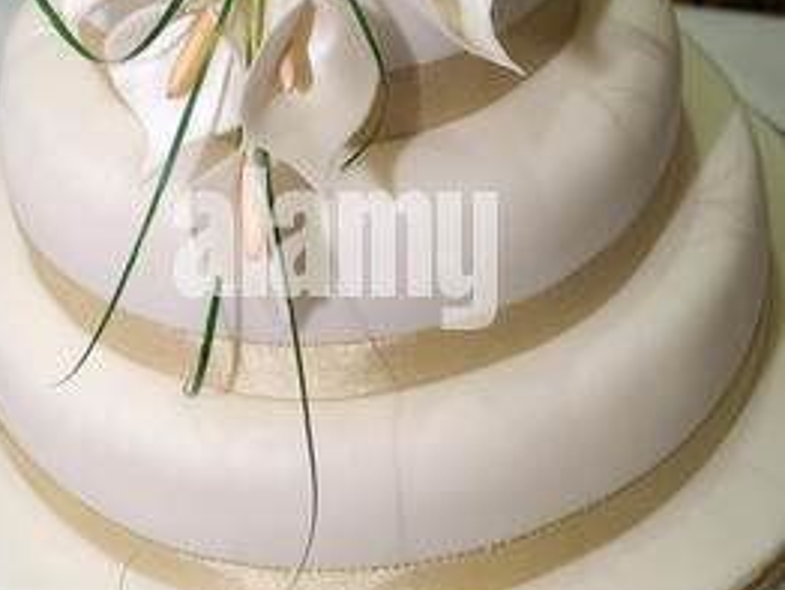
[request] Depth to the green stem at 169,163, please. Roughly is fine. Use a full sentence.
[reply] Measured from the camera, the green stem at 169,163 is 72 centimetres away.
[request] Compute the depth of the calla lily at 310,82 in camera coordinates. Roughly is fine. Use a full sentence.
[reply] The camera sees the calla lily at 310,82 at a depth of 73 centimetres.
